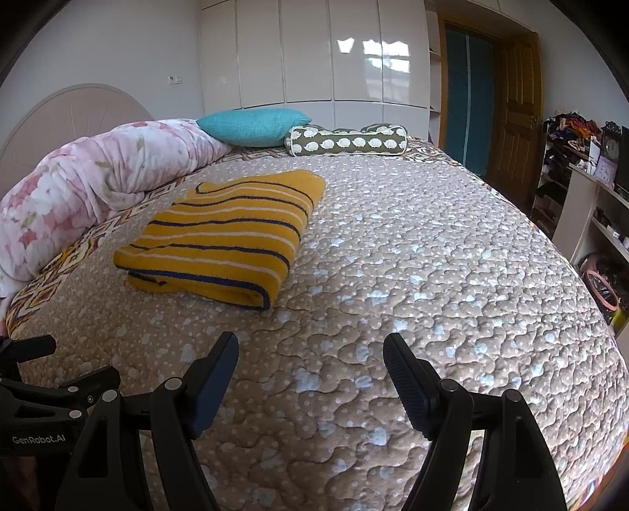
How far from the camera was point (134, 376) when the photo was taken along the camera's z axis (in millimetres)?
144

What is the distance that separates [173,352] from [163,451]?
14.8 centimetres

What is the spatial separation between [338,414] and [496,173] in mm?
3493

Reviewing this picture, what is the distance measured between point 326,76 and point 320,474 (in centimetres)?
236.4

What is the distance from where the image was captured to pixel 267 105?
1.829m

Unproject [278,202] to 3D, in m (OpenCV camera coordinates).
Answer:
(-0.038, -0.078, 0.268)

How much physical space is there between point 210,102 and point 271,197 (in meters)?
2.395

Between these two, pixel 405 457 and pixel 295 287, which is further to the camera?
pixel 295 287

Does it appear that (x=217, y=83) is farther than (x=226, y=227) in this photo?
Yes

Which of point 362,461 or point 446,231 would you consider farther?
point 446,231

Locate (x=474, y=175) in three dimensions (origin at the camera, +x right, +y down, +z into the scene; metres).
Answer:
(0.527, -0.303, 0.601)

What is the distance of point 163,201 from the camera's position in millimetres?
492

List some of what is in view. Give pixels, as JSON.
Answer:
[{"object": "wooden door", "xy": [515, 105]}]

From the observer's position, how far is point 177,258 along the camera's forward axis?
8.38 inches

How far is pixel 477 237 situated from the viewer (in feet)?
0.934

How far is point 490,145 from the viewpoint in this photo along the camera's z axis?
7.504 ft

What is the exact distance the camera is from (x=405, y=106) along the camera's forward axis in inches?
66.20

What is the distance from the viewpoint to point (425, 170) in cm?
57.5
